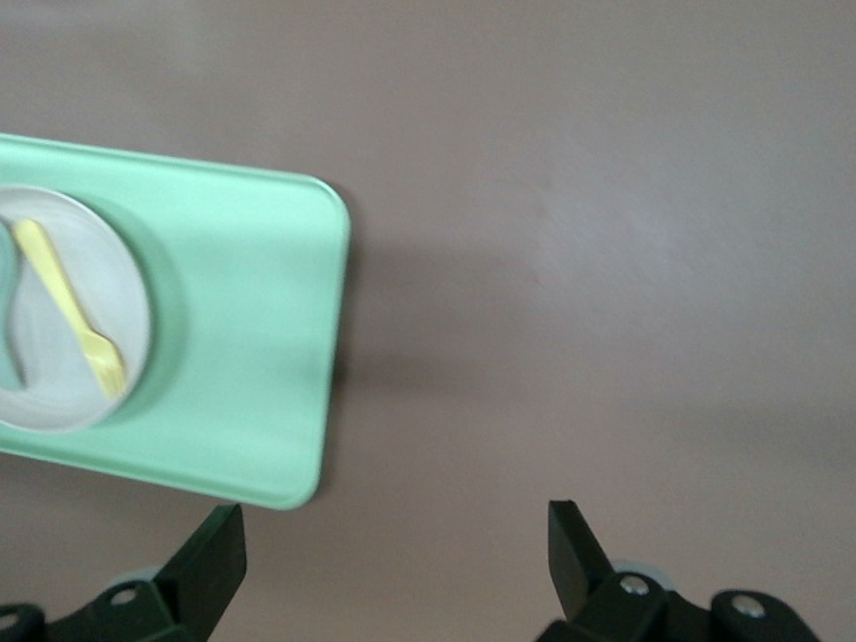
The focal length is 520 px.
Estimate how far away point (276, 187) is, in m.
0.394
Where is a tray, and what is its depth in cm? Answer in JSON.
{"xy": [242, 363], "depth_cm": 41.7}
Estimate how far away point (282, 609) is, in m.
0.447
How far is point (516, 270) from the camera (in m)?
0.384
